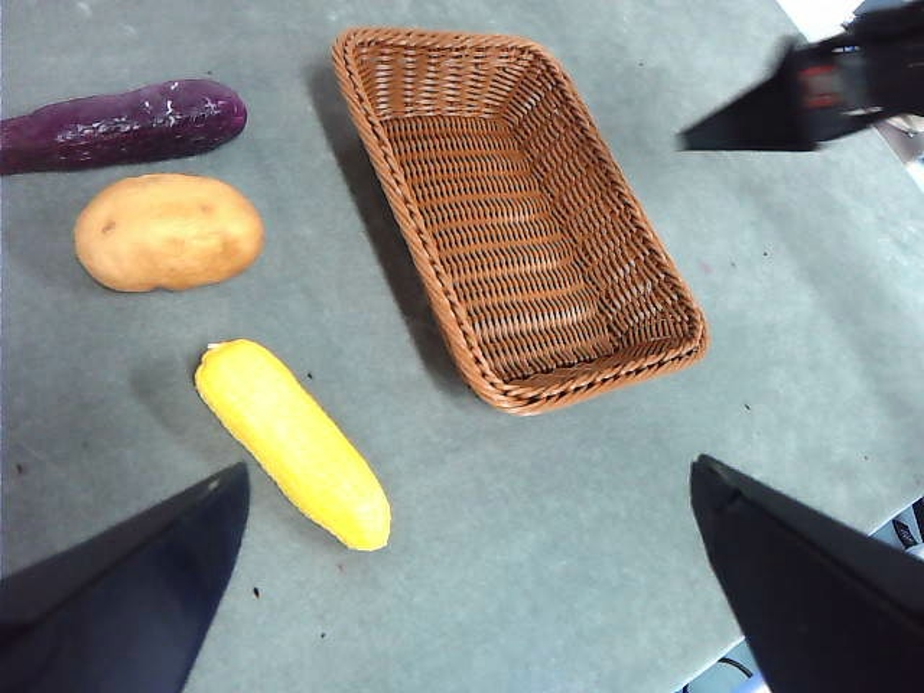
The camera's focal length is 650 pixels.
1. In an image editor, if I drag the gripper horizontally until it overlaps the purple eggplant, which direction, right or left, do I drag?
left
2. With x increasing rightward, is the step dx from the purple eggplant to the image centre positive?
yes
